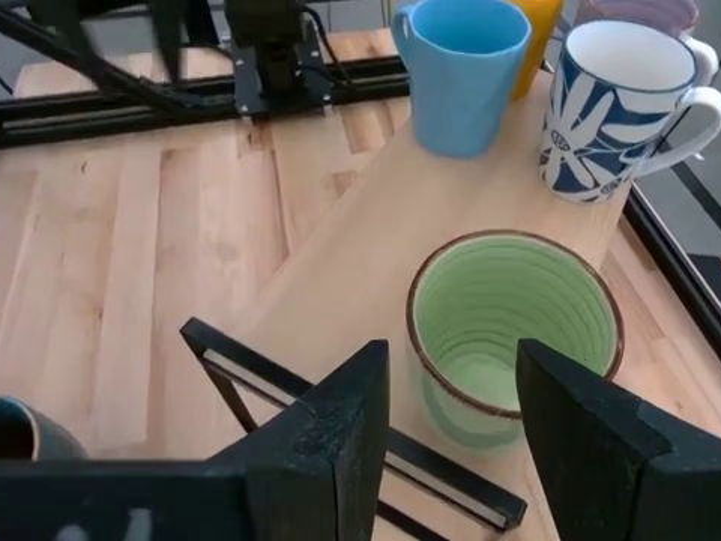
Which piece, right or left, would the green mug at pixel (503, 287) land in if the picture were sliced top to bottom at a point between the green mug at pixel (503, 287) and the white blue-patterned mug at pixel (631, 72)?
A) right
B) left

B) left

Does nudging the green mug at pixel (503, 287) toward the left edge of the picture mean closing in on the white blue-patterned mug at pixel (631, 72) sideways?
A) yes
B) no

B) no

